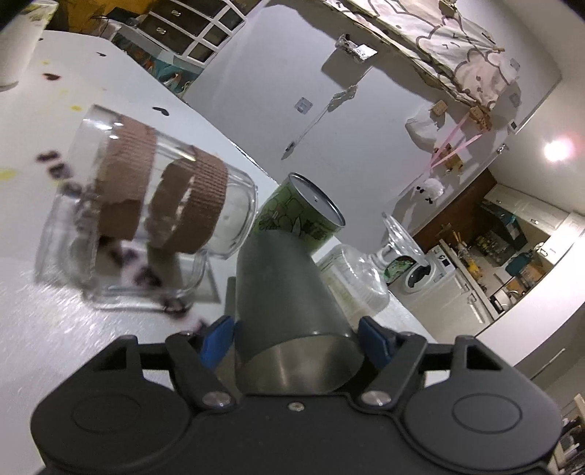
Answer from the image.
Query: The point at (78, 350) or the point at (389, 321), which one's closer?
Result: the point at (78, 350)
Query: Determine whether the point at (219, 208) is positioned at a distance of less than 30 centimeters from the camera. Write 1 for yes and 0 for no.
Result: 1
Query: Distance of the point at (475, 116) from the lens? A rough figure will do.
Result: roughly 75 centimeters
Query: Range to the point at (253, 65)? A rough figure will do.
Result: roughly 88 centimeters
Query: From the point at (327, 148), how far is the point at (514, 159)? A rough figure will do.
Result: roughly 205 centimeters
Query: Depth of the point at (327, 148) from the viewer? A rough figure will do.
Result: roughly 96 centimeters
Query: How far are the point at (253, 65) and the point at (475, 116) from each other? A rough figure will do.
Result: roughly 87 centimeters
